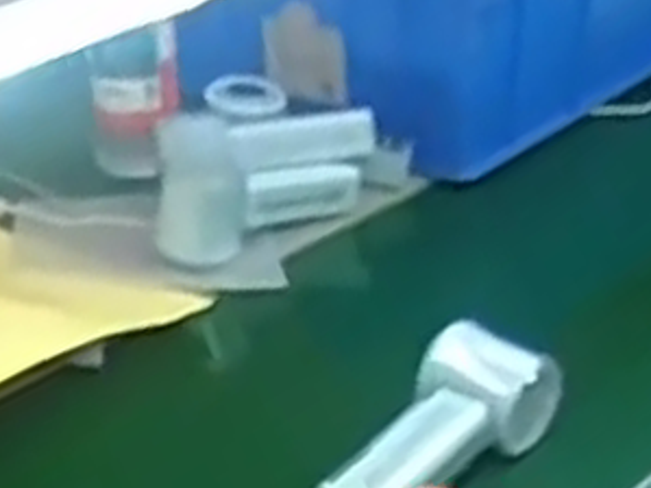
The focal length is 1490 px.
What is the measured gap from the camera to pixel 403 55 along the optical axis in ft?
3.680

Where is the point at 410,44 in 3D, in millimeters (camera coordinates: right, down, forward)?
(63, -148, 1113)

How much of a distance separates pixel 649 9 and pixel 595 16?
3.68 inches

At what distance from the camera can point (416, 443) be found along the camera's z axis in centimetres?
78.7

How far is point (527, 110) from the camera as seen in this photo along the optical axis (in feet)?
3.616

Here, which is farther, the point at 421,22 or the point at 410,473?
the point at 421,22

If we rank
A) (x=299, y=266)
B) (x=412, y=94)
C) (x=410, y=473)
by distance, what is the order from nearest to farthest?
1. (x=410, y=473)
2. (x=299, y=266)
3. (x=412, y=94)

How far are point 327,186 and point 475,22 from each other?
158 millimetres

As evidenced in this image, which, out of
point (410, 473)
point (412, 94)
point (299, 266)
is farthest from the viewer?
point (412, 94)

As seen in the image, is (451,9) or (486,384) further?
(451,9)

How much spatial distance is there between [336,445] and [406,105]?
0.265 metres

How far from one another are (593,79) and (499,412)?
464 millimetres

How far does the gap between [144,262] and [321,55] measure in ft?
0.858

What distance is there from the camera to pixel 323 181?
3.475 ft

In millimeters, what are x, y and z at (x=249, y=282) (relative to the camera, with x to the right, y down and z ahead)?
(-49, 24, 955)

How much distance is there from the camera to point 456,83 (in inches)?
43.31

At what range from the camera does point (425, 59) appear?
1111 millimetres

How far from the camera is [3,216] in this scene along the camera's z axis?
3.451 ft

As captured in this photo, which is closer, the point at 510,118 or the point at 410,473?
the point at 410,473

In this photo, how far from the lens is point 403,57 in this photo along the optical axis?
1.122 m

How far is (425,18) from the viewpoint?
43.01 inches

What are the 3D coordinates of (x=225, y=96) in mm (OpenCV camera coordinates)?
(-75, -110, 1111)

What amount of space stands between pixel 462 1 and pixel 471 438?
393 mm
